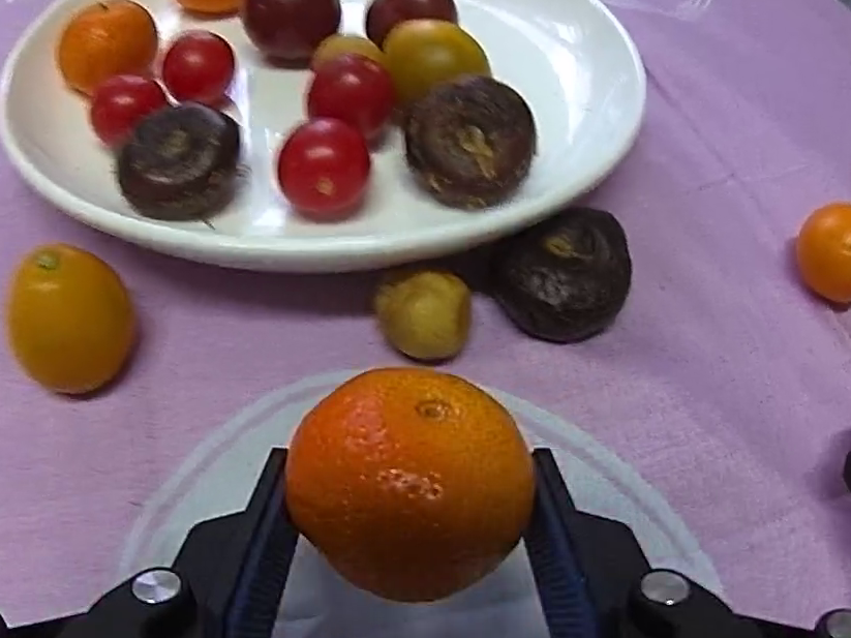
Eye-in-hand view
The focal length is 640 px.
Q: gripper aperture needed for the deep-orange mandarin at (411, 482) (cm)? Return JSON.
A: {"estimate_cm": 3.9}
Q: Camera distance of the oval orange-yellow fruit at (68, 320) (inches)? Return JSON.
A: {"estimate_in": 5.7}
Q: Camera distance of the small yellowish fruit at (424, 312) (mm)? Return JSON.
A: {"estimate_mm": 168}
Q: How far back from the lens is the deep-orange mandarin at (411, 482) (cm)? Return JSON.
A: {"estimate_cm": 9.3}
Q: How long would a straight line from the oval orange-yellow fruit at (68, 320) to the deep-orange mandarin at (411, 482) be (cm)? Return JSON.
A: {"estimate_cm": 10.3}
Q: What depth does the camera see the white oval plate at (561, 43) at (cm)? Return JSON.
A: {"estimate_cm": 26.7}
